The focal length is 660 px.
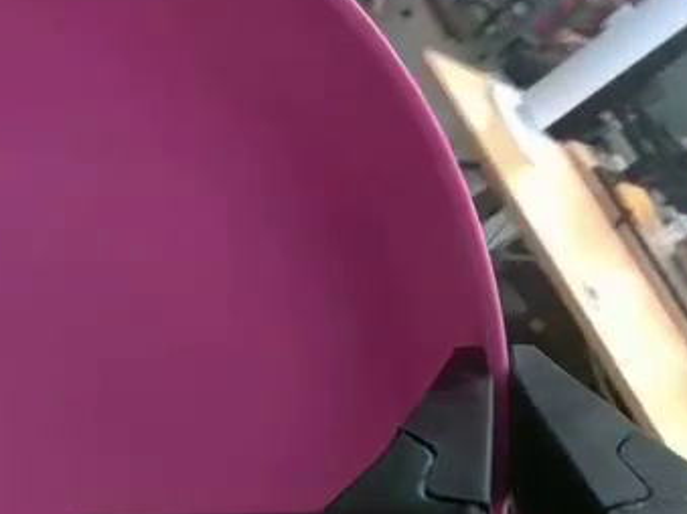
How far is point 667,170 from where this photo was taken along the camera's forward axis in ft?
7.481

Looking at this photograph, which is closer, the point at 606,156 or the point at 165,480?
the point at 165,480

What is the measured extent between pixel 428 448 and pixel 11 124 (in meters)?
0.122

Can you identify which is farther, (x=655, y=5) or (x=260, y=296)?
(x=655, y=5)

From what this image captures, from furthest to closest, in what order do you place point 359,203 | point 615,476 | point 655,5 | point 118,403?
point 655,5 > point 118,403 > point 359,203 > point 615,476

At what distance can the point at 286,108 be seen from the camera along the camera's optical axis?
0.421ft

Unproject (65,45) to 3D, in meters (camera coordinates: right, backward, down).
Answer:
(-0.055, -0.143, -0.043)

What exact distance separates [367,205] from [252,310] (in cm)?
3.5

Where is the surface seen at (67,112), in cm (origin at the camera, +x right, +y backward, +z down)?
(-5.6, -14.8, -3.0)

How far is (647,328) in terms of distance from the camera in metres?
1.582

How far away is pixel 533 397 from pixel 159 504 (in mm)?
95

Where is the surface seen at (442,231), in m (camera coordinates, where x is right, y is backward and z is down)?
(0.017, -0.112, -0.004)

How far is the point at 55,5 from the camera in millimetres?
140

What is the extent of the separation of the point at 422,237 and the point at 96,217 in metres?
0.073

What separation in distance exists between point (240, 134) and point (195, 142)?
0.011 m

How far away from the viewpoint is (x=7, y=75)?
148mm

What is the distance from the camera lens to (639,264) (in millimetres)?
1897

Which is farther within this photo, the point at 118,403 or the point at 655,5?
the point at 655,5

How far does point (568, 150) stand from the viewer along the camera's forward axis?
1990 mm

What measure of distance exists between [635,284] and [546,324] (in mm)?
281

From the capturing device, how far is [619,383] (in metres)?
1.273

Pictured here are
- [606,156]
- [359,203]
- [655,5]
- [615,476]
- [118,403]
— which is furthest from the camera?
[606,156]

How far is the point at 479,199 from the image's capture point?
1.745m
